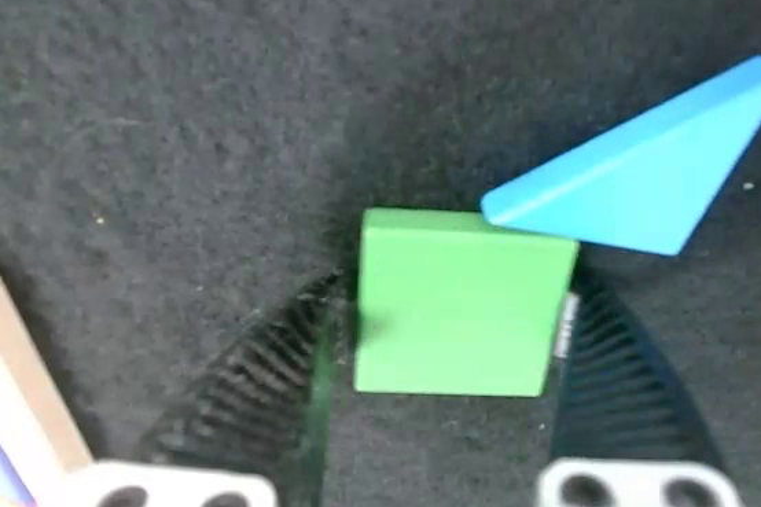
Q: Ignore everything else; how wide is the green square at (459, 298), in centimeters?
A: I'd estimate 3.8 centimeters.
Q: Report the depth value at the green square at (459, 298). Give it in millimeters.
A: It's roughly 118 millimeters from the lens.
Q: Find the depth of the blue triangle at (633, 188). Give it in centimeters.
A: Close to 10.7 centimeters.
